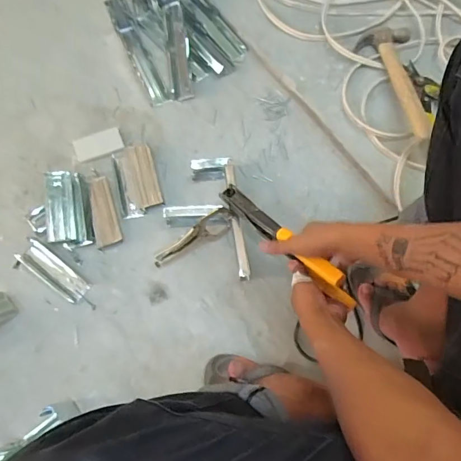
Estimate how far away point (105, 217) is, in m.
0.753
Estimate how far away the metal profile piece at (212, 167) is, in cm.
77.1
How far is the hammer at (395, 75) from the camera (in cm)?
79.5
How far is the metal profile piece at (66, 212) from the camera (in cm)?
73.8
